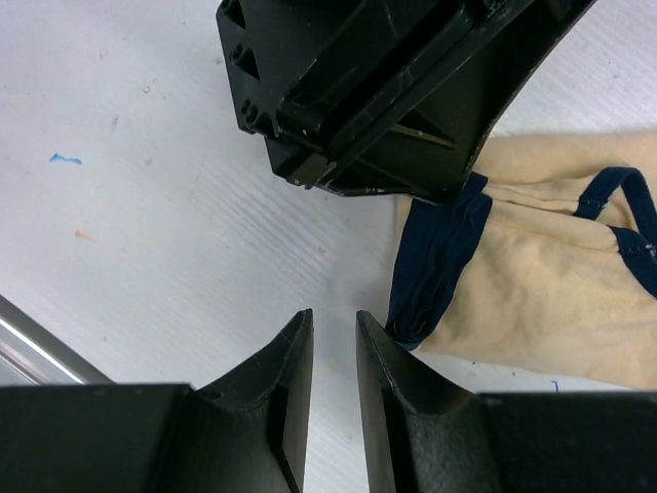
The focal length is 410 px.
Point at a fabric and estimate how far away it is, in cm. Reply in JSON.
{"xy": [535, 279], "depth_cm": 15.8}
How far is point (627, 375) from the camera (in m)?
0.170
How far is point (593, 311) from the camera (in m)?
0.157
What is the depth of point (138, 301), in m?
0.199
